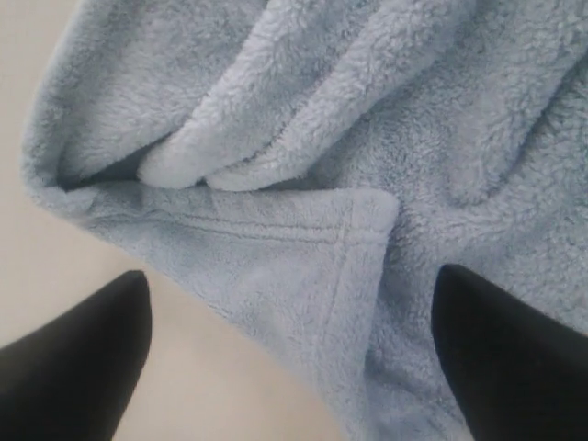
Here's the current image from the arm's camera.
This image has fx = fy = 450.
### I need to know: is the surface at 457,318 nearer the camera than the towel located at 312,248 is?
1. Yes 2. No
1. Yes

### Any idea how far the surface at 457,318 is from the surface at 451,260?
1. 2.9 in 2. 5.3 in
1. 2.9 in

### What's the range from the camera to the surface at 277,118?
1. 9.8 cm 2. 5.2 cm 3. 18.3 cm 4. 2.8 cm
3. 18.3 cm

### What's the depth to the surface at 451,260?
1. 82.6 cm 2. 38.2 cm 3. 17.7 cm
3. 17.7 cm

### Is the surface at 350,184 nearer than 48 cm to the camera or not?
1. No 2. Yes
2. Yes

